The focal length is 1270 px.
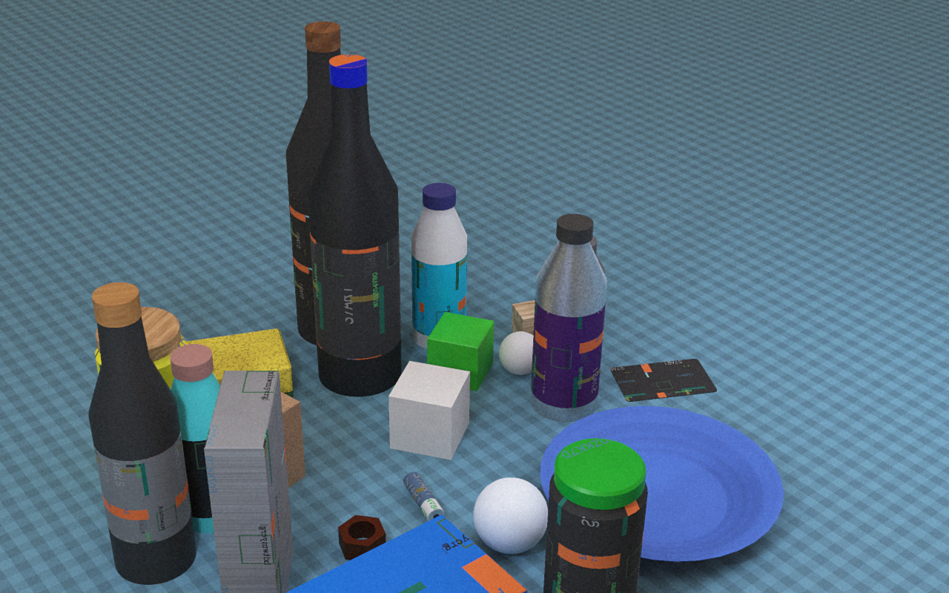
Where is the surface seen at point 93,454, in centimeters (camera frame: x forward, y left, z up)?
(106.1, 31.8, -13.1)

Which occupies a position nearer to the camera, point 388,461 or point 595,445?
point 595,445

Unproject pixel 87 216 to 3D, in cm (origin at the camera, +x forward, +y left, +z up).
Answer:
(142.2, 43.3, 9.0)

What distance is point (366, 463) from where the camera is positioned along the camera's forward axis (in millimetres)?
1055

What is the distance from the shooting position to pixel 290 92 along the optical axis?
1740 mm

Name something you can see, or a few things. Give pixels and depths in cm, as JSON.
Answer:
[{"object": "plate", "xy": [687, 479], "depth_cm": 103.7}, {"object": "jar", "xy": [595, 519], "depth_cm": 82.5}]

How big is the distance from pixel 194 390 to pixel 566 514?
287 mm

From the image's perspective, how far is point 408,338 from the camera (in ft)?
3.997

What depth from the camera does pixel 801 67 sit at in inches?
72.82

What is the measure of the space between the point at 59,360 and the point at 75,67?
2.488 ft

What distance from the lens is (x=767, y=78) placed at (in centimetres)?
180.8

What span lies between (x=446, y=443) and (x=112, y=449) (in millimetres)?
291

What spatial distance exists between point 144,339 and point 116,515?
0.139 meters

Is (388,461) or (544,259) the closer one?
(388,461)

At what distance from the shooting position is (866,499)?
1.025 metres

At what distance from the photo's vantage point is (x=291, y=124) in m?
1.646

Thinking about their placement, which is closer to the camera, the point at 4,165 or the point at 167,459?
the point at 167,459

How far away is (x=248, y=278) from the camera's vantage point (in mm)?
1310
